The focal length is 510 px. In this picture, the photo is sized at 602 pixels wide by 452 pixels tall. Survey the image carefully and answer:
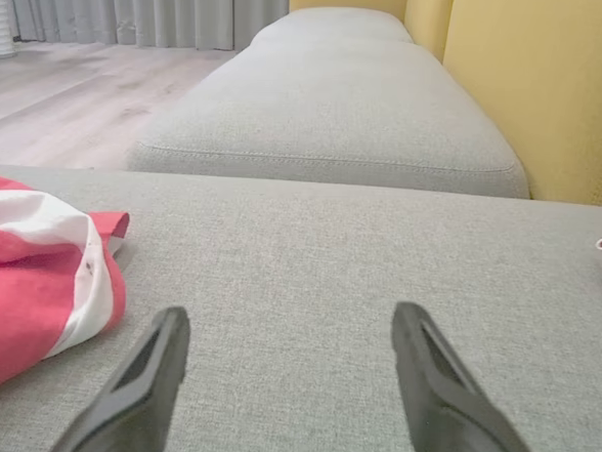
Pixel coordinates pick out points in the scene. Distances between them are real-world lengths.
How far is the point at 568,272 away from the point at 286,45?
1179mm

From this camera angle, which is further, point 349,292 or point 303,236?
point 303,236

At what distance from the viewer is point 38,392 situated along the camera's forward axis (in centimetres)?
21.4

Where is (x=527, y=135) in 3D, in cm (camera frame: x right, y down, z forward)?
(33.3, -13.1, 76.9)

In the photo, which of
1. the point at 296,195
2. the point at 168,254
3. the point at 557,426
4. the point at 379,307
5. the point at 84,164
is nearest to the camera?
the point at 557,426

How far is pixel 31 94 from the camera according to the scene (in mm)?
2387

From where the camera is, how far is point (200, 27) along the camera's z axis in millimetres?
3806

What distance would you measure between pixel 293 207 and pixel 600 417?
250mm

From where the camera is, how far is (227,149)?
0.683 m

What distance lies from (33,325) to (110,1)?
4112 millimetres

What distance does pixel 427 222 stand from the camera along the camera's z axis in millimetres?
391

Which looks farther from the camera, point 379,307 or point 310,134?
point 310,134

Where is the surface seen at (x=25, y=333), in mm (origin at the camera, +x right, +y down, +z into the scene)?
(-120, 47, 211)

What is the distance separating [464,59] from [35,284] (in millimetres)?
1257

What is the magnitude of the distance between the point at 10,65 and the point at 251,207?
3277 mm

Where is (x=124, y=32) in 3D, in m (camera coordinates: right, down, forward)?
(-1.309, -1.424, 3.844)

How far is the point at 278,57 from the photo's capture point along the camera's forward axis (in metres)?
1.170

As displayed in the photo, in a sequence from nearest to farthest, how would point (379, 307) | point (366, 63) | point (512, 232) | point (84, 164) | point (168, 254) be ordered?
point (379, 307), point (168, 254), point (512, 232), point (366, 63), point (84, 164)

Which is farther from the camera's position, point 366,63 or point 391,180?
point 366,63

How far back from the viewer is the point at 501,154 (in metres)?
0.704

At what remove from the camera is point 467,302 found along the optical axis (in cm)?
29.0

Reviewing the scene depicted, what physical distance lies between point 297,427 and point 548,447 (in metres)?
0.105

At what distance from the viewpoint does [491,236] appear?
1.231ft
